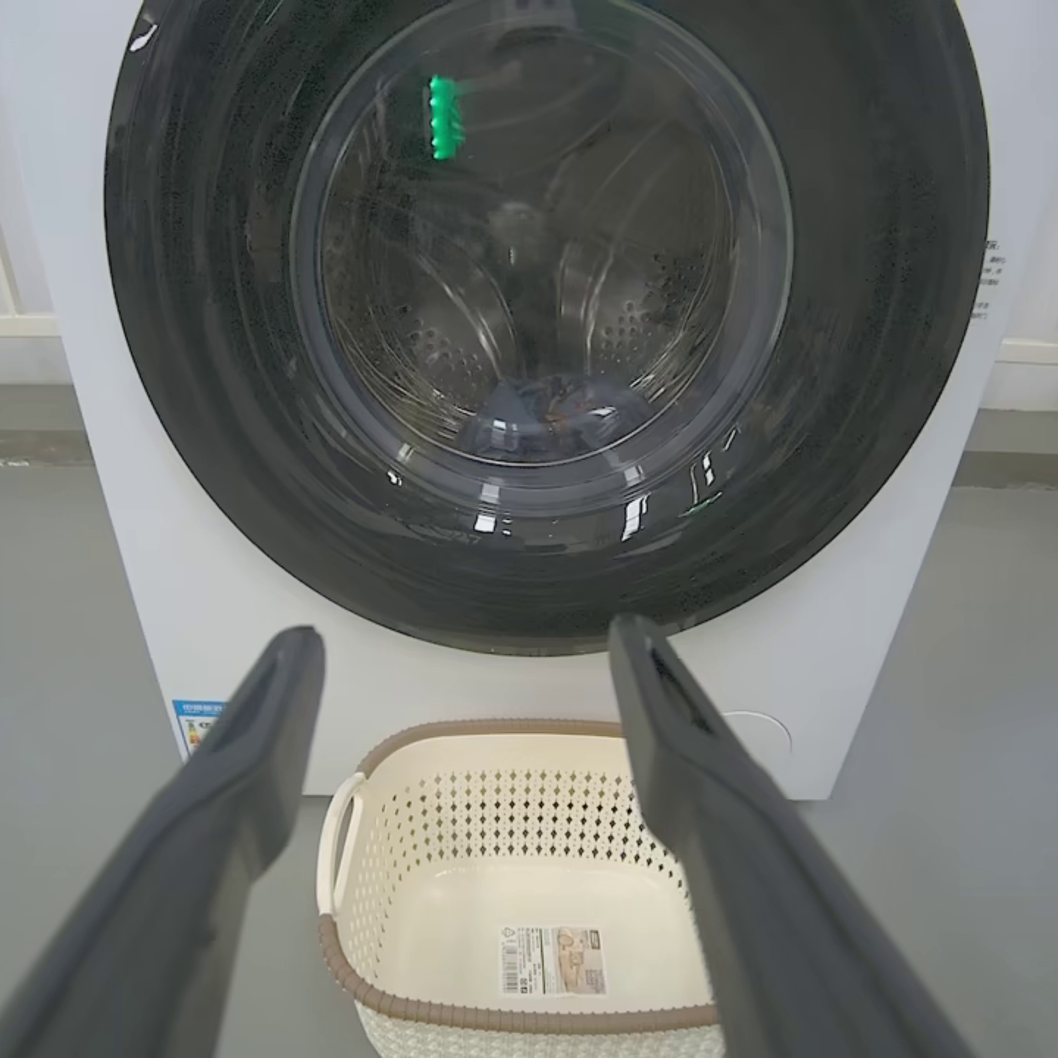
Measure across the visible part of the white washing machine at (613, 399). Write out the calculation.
True span ≈ 56.5 cm
Endpoints: (80, 399), (976, 399)
Span in the image = 976 - 80 = 896 px
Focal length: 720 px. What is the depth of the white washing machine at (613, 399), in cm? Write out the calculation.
Distance from the camera = focal length · true span / span in the image = 720 · 56.5 / 896 = 45.4 cm
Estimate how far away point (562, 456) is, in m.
0.489
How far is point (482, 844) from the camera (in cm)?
59.4
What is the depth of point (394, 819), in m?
0.555
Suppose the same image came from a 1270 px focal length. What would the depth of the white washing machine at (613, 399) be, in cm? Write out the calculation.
Distance from the camera = focal length · true span / span in the image = 1270 · 56.5 / 896 = 80.1 cm
